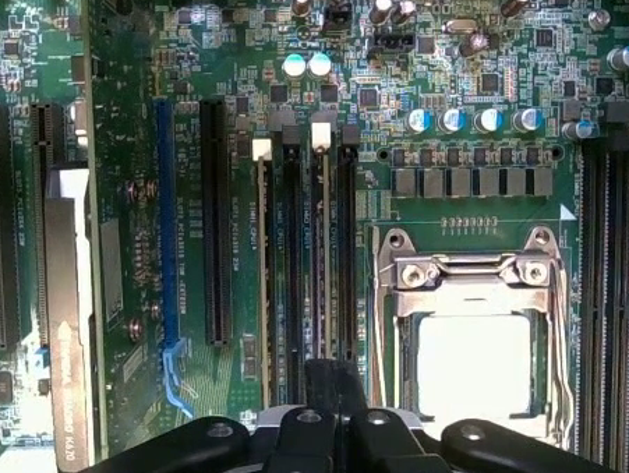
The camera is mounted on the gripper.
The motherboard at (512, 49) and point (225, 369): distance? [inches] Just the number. 6.4
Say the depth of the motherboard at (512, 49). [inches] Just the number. 8.1
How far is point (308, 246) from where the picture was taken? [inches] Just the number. 8.1
